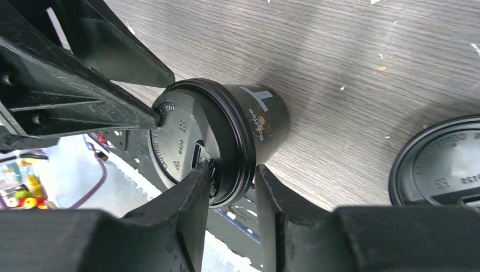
The left-right offset of the black lid near x=198, y=134 with respect to the end effector is 0.020 m to the left.
To be level with the black lid near x=198, y=134, the gripper must still advance 0.016 m.
